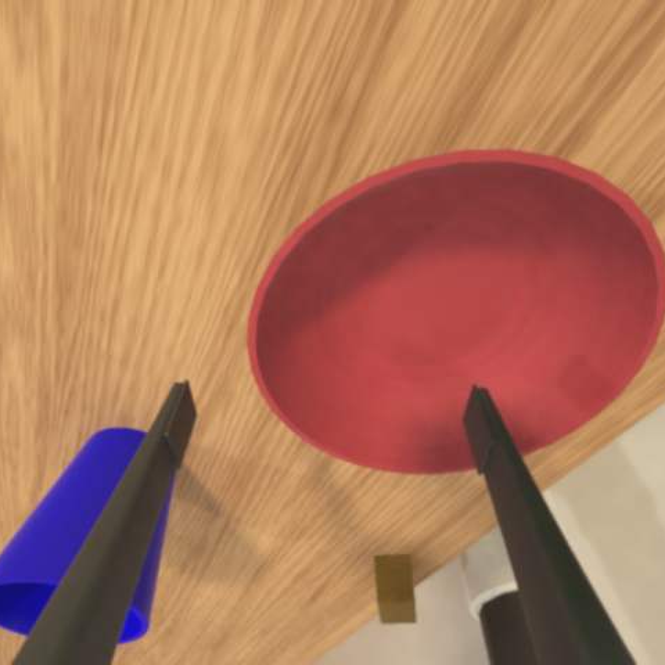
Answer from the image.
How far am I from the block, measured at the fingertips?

9.5in

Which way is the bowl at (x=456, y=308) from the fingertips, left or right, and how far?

2.1in to the right

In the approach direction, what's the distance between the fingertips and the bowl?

2.4in

